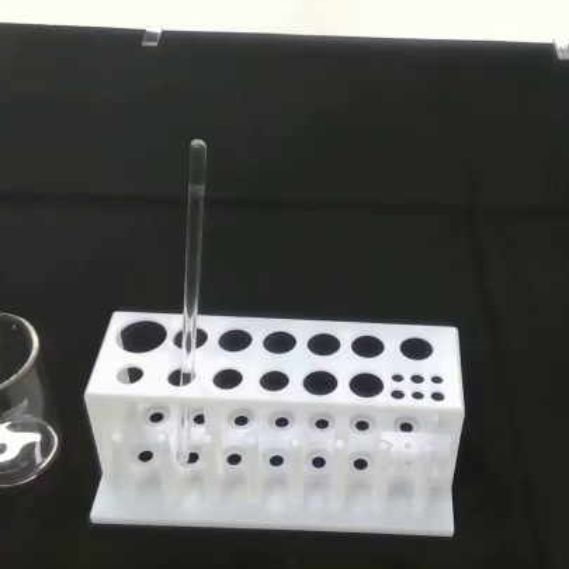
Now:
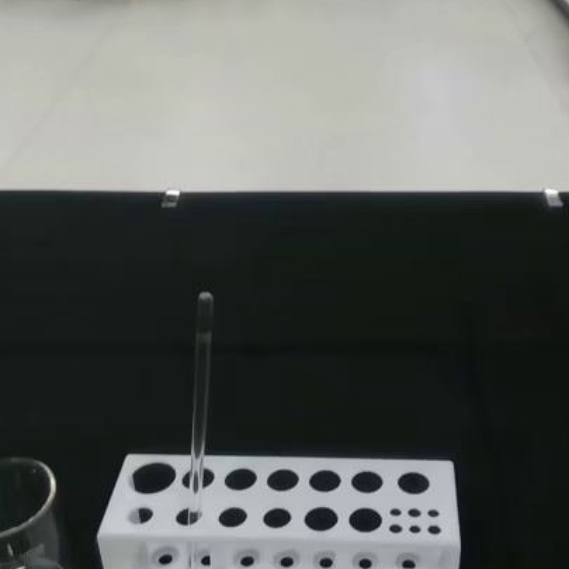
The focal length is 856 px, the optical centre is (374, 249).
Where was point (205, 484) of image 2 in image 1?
[198, 344]
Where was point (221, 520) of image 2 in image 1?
[215, 381]
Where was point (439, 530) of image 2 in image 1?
[442, 397]
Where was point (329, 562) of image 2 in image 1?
[325, 423]
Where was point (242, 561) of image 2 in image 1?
[236, 420]
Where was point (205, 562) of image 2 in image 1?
[198, 421]
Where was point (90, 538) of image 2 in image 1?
[77, 396]
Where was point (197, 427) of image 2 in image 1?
[189, 285]
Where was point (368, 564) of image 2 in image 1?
[365, 426]
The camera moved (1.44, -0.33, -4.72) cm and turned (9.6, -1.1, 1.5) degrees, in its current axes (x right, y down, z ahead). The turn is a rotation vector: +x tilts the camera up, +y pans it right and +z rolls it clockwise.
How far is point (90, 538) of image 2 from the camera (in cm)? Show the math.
Match in image 1: (77, 396)
Lens distortion: small
Corrected for the turn = (77, 396) rotated by (-9.6, 1.1, -1.5) degrees = (88, 556)
Parallax in y = 556 - 538 = 18 px
Pixels from centre = 556 - 249 = 307 px
Depth = (focal length · move down - pixels from centre · move ahead) / parallax = (856 · (-0.33) - 307 · (-4.72)) / 18 = (-282.48 - (-1449.04)) / 18 = 1166.56 / 18 = 64.8 cm
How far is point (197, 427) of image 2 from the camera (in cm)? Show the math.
Match in image 1: (189, 285)
Lens distortion: small
Corrected for the turn = (189, 285) rotated by (-9.6, 1.1, -1.5) degrees = (205, 435)
Parallax in x = 205 - 197 = 8 px, too small to triangulate
Depth ≈ 52.5 cm
